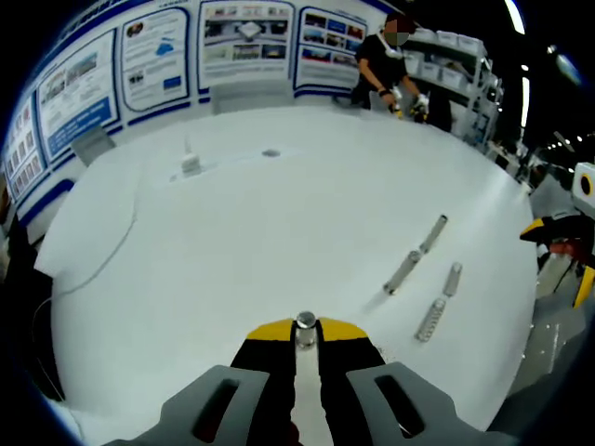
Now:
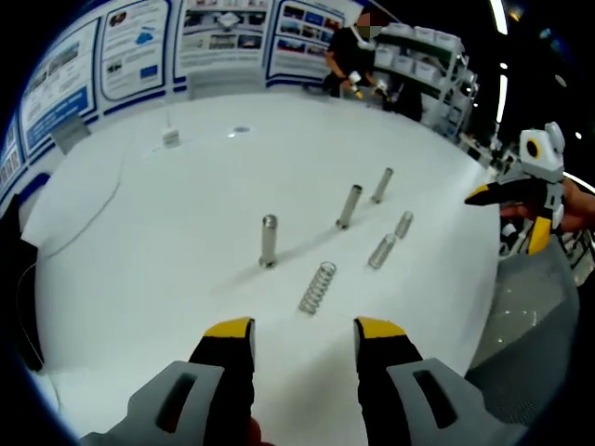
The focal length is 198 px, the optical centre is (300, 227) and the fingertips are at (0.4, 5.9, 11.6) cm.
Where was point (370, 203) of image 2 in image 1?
[419, 254]
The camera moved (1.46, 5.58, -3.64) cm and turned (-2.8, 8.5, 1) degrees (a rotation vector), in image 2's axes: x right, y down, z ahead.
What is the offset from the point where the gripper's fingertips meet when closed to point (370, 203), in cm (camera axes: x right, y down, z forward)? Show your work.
In image 1: (419, 254)
Lens distortion: too large to triangulate
Depth by eye: about 28.6 cm
Right of the camera: about 10.6 cm
Down from the camera: about -3.8 cm
From the fingertips = (right, down, depth) - fingertips = (10.6, -3.8, 28.6) - (0.4, 5.9, 11.6) = (10.2, -9.7, 17.0) cm
Between the fingers? no
